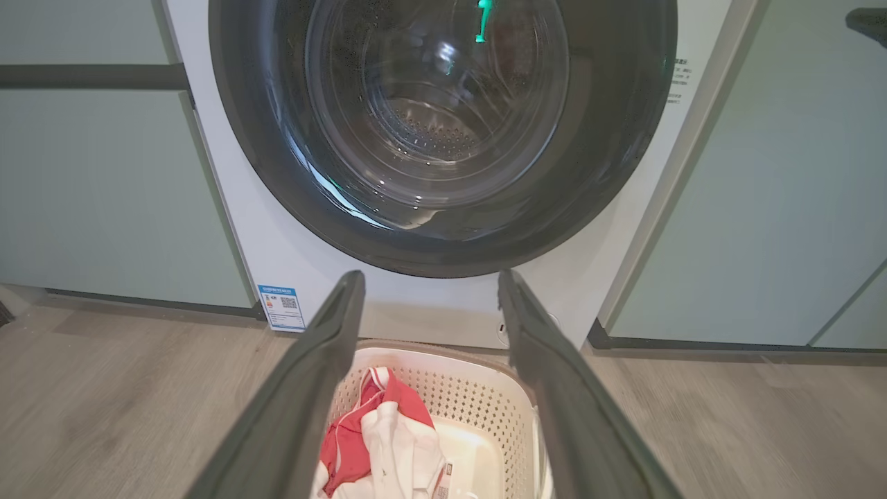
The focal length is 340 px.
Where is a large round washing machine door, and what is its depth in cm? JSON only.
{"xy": [277, 172], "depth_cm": 43.9}
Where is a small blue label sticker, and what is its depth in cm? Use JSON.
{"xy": [280, 308], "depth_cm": 63.0}
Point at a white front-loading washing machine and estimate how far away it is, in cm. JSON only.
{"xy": [263, 229], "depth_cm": 52.8}
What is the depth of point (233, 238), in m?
0.55
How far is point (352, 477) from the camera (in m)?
0.40
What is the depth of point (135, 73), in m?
0.41
